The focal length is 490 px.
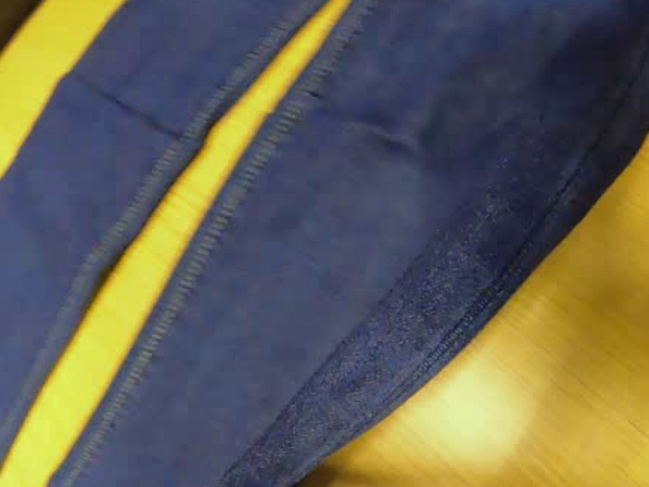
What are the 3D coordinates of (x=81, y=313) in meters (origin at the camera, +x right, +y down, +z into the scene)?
(-0.136, 0.042, 0.239)

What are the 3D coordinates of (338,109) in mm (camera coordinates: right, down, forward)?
(8, -67, 204)

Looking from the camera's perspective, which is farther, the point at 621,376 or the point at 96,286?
the point at 96,286

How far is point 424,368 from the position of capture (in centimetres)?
15.3

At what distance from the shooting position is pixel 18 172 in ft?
1.045

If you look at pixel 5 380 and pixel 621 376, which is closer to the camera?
pixel 621 376

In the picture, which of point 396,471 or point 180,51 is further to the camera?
point 180,51

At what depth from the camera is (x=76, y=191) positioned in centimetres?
27.2

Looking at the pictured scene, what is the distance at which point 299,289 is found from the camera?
0.184m

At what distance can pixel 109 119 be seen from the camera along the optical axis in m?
0.281

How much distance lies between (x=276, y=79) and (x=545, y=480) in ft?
0.751

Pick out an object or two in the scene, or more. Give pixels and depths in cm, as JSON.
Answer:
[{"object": "jeans", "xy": [325, 152], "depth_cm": 20.0}, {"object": "yellow wooden worktop", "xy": [622, 390], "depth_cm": 12.7}]

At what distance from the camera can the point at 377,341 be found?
0.535ft

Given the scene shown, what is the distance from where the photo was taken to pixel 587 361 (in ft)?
0.446

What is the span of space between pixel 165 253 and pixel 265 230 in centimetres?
6.1

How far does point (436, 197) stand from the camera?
0.568 ft

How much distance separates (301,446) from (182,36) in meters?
0.280

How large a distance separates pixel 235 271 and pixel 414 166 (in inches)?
3.51
